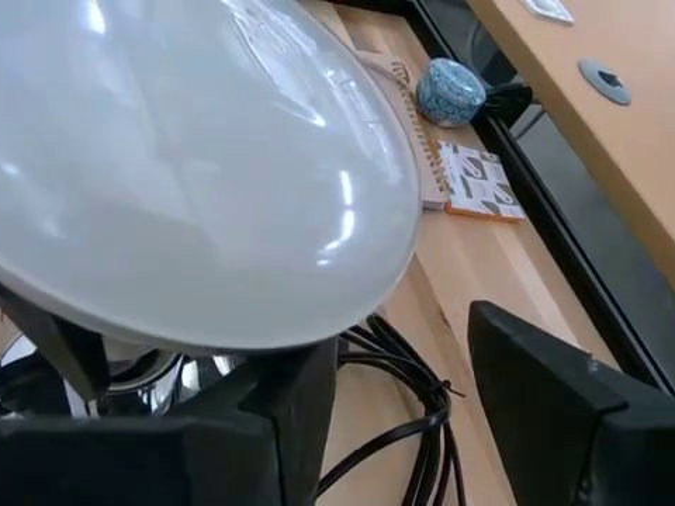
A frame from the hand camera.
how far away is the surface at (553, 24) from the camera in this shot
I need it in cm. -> Approximately 56.0 centimeters
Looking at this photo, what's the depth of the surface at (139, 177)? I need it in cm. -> Approximately 7.4 centimeters
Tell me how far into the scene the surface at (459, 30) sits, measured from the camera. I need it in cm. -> Approximately 53.5 centimeters
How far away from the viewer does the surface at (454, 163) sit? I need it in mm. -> Approximately 396 millimeters
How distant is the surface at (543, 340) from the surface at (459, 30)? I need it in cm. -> Approximately 54.7 centimeters
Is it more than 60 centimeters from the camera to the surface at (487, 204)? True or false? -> False
